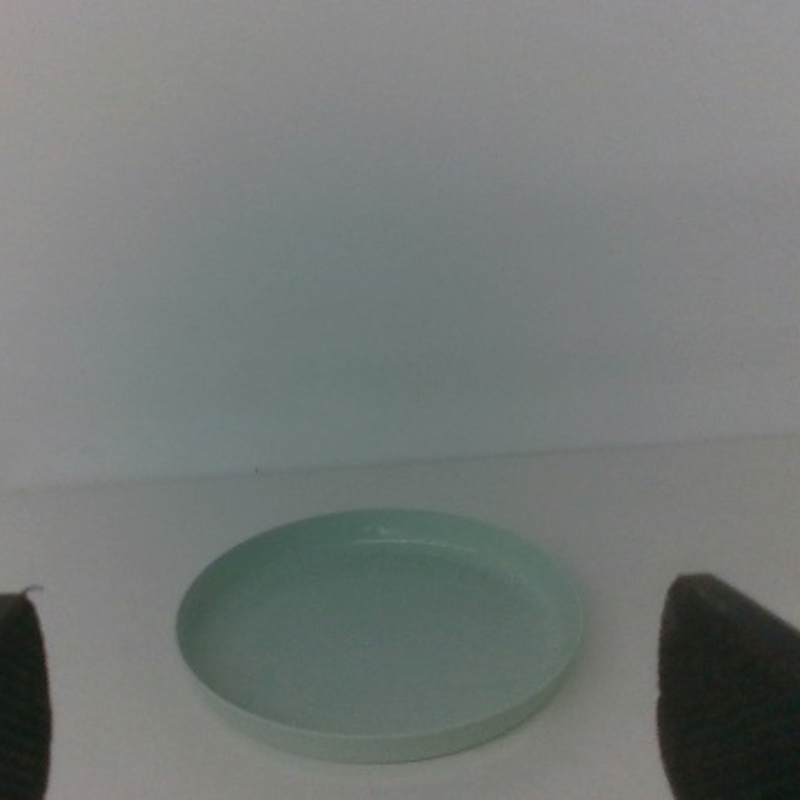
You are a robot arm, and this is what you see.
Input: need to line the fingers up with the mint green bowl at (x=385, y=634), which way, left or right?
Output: right
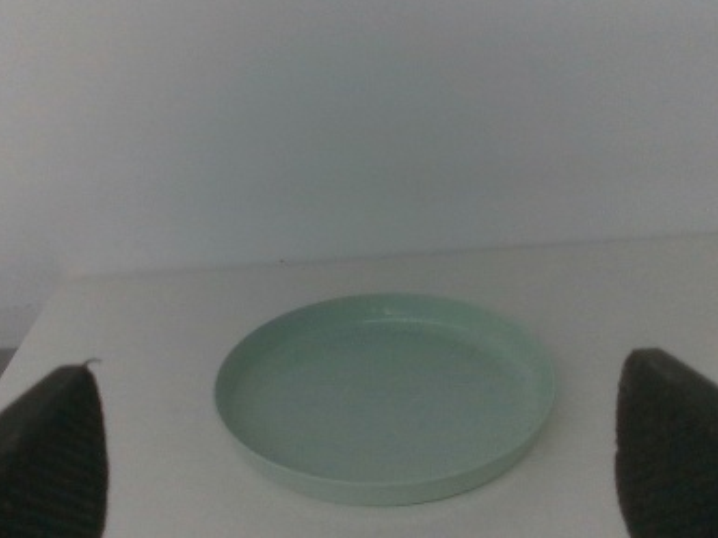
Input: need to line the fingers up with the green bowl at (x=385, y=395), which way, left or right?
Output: right
